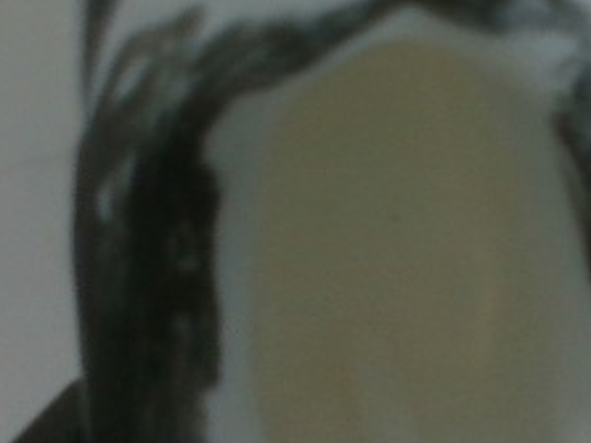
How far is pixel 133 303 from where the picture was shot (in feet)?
0.37

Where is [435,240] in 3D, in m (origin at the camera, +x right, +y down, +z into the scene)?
(0.013, 0.002, 0.109)

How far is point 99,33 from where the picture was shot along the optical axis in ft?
0.42

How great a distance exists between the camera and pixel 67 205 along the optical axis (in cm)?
13.7

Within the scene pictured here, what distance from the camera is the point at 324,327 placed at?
109mm

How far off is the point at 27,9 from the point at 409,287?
5.3 centimetres

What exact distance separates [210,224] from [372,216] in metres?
0.01

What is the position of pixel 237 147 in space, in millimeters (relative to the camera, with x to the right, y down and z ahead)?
(-6, -7, 116)

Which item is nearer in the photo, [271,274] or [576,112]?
[271,274]

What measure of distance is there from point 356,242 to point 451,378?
0.59 inches

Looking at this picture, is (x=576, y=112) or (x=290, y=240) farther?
(x=576, y=112)

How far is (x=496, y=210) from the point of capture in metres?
0.11

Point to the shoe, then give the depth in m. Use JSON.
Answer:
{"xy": [369, 184], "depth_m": 0.112}

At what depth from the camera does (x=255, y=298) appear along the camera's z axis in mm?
111

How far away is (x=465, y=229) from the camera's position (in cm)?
10.9

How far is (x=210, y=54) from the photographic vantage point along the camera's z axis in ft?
0.39
